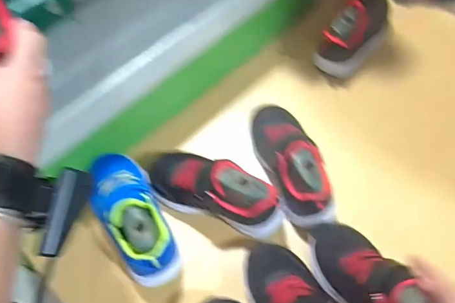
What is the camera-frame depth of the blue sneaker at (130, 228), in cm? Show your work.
Edge pixels: (104, 154), (160, 285)
Real size parallel to the image plane ≈ 17.1 cm
Size in pixels = √((160 - 104)² + (285 - 154)²) = 142 px
Focal length ≈ 390 px
Distance = focal length · real size / size in pixels = 390 · 17.1 / 142 = 47.0 cm
